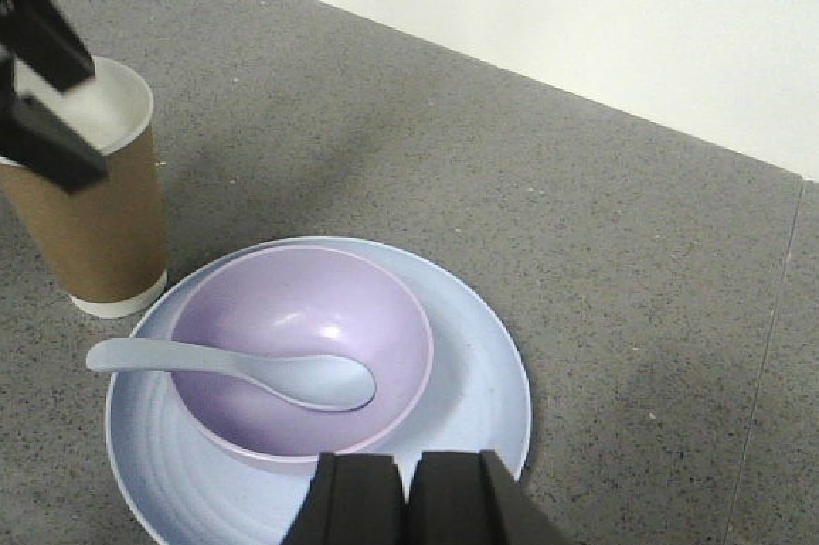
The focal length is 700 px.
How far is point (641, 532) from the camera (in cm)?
37.7
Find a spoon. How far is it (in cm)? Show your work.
Location: (238, 371)
Edge pixels: (86, 360), (375, 387)
Apparent size = √((375 - 86)² + (387 - 360)²) = 290 px
Physical size ≈ 15.3 cm
Depth = focal length × physical size / apparent size = 700 × 15.3 / 290 = 36.9 cm
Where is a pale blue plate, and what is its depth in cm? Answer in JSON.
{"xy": [478, 384], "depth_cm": 40.9}
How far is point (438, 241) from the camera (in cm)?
49.7
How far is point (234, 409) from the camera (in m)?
0.382
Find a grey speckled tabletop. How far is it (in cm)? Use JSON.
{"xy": [634, 283], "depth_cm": 49.1}
